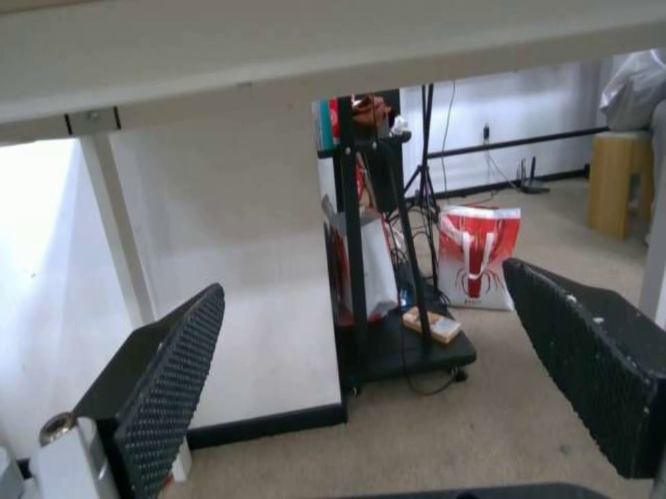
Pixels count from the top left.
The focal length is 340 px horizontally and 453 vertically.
Where along the depth axis is the point at [610, 365], counting from the camera, in centimetres?
About 7.2 centimeters.
The point at [168, 369] or the point at [495, 388], which one's closer?
That's the point at [168, 369].
Give an estimate of the distance between the point at [440, 129] and the point at [585, 233]. (in centimetres)
roughly 131.6 centimeters
I'm trying to figure out if the point at [585, 233] or the point at [440, 129] is closer to the camera. Which?
It's the point at [585, 233].
For this image, determine the depth of the point at [339, 267]. (in centimetres)
It's about 117.2 centimeters away.
Measure how far the point at [168, 369] and the point at [339, 267] are from each other. (in centimetres)
Just about 108.9 centimeters.
Depth to the point at [325, 256], please. (in centimetres)
About 84.9 centimeters.
What's the distance between the point at [495, 388] and the point at [325, 256], in centimetres?
It's about 60.0 centimeters.
